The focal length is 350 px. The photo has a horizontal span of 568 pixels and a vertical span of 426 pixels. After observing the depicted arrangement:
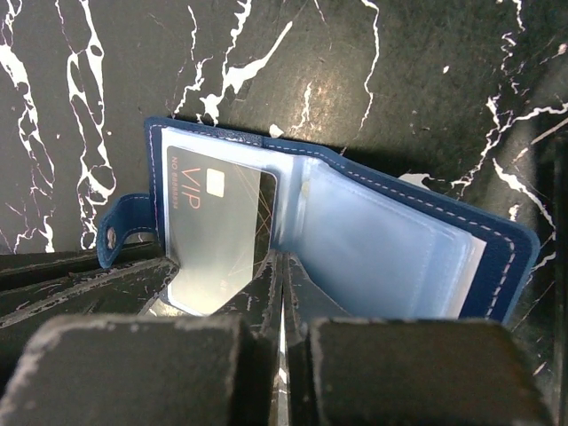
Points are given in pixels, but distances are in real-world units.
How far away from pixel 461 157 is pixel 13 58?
0.735ft

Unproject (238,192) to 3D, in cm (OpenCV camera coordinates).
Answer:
(-2.0, -1.0, 14.2)

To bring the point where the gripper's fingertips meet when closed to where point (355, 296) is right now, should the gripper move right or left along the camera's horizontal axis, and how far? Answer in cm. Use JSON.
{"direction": "right", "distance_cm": 2.5}

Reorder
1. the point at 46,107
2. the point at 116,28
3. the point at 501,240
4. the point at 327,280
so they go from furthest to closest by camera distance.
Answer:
the point at 46,107, the point at 116,28, the point at 327,280, the point at 501,240

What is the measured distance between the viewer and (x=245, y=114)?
0.14m

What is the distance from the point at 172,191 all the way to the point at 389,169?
0.308 ft

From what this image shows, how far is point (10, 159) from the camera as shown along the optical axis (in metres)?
0.21

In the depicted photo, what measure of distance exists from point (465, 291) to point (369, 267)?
30 millimetres

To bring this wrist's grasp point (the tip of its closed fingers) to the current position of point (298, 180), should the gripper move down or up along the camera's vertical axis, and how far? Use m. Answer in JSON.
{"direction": "up", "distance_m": 0.033}

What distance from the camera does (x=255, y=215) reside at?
14.2 cm

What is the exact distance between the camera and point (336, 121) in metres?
0.13

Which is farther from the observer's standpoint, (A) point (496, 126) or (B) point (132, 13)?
(B) point (132, 13)

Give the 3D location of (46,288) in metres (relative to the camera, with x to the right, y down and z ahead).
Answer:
(-0.091, 0.027, 0.130)

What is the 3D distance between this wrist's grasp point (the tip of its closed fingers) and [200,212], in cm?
4.3

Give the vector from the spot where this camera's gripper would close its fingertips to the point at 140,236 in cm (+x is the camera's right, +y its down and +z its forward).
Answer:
(-7.8, -0.9, 3.8)

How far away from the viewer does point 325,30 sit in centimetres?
12.0

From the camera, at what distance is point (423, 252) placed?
0.334 ft

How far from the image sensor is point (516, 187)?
0.11 metres

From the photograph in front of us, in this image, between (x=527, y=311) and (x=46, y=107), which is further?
(x=46, y=107)

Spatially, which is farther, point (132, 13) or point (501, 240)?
point (132, 13)

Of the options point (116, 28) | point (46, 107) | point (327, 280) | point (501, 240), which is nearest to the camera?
point (501, 240)

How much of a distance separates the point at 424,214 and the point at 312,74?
0.07m

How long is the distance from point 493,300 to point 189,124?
127 millimetres

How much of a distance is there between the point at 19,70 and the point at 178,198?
0.12 metres

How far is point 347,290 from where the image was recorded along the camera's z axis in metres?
0.12

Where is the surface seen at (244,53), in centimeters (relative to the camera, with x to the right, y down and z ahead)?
(-1.7, -6.3, 13.4)

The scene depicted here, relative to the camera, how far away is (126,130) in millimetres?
169
